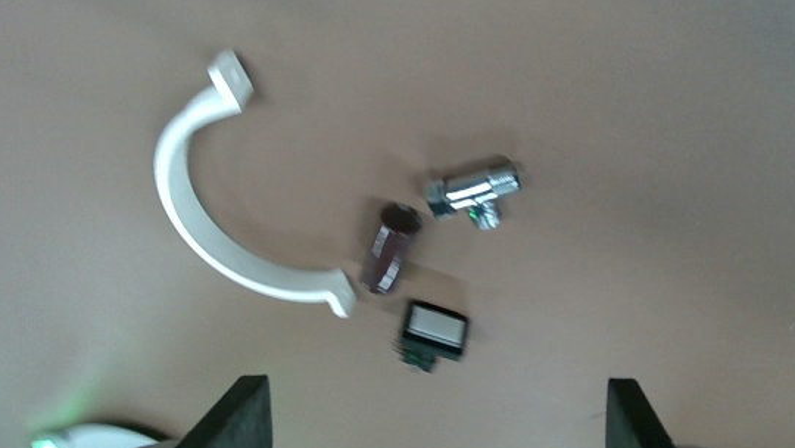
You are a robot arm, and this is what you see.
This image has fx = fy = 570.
the white clamp at x=186, y=205 left/right from fingers (inches): left 7.4
vertical aim offset for the white clamp at x=186, y=205, gripper frame (inches): up 1.3
axial distance tip to the white clamp at x=186, y=205 (inches): 9.0
